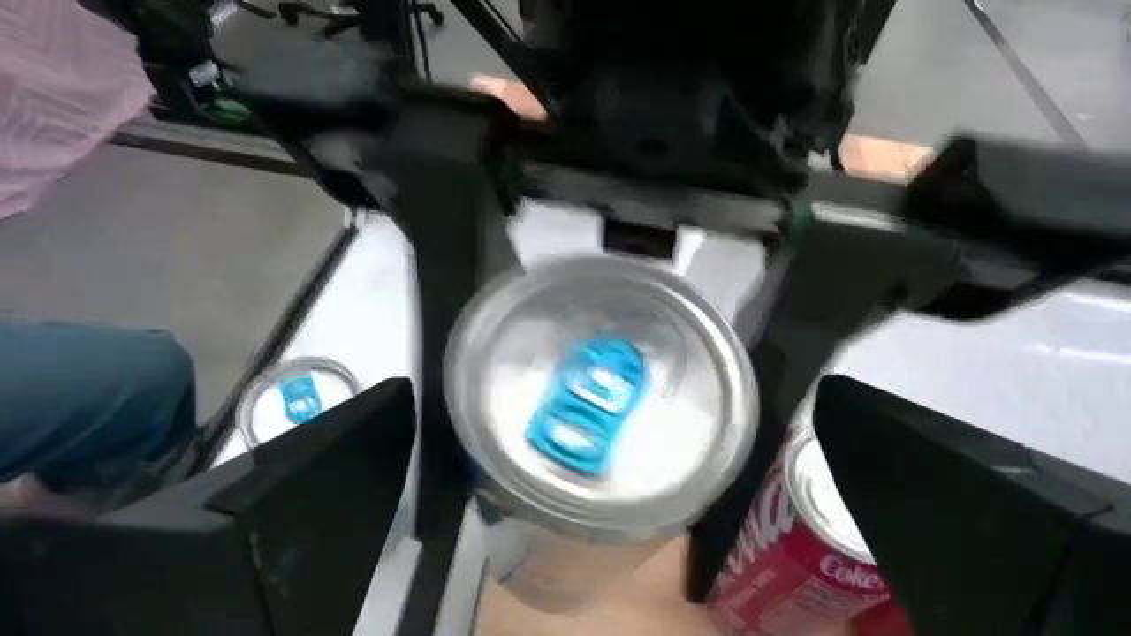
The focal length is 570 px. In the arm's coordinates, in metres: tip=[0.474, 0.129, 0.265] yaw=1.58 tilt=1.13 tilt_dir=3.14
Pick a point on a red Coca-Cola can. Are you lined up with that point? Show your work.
Red Coca-Cola can: pixel (799, 582)
Going straight down, the gripper lands at: (620, 415)
Error right in the picture ≈ 0.079 m
Error up in the picture ≈ 0.012 m (measured in the arm's xy plane; from this camera angle, the point appears below the landing spot)
Picture right, in the arm's axes = (cos(yaw), sin(yaw)) = (cos(1.58), sin(1.58)) = (-0.009, 1.000)
Picture up, in the arm's axes = (-sin(yaw), cos(yaw)) = (-1.000, -0.009)
Move = error right × picture right + error up × picture up = 0.079 × (-0.009, 1.000) + 0.012 × (-1.000, -0.009) = (-0.013, 0.079) m
New position = tip + move = (0.474, 0.129) + (-0.013, 0.079) = (0.461, 0.208) m
Distance to move = √((-0.013)² + 0.079²) = 0.080 m
Lined up (within 0.02 m)? 0.080 ≥ 0.02, so no
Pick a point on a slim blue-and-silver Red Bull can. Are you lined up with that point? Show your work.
Slim blue-and-silver Red Bull can: pixel (603, 389)
Going straight down, the gripper lands at: (620, 415)
Error right in the picture ≈ -0.005 m
Error up in the picture ≈ -0.005 m (measured in the arm's xy plane; from this camera angle, the point appears above the landing spot)
Picture right, in the arm's axes = (cos(yaw), sin(yaw)) = (cos(1.58), sin(1.58)) = (-0.009, 1.000)
Picture up, in the arm's axes = (-sin(yaw), cos(yaw)) = (-1.000, -0.009)
Move = error right × picture right + error up × picture up = -0.005 × (-0.009, 1.000) + (-0.005) × (-1.000, -0.009) = (0.005, -0.005) m
New position = tip + move = (0.474, 0.129) + (0.005, -0.005) = (0.479, 0.124) m
Distance to move = √(0.005² + (-0.005)²) = 0.007 m
Lined up (within 0.02 m)? 0.007 < 0.02, so yes
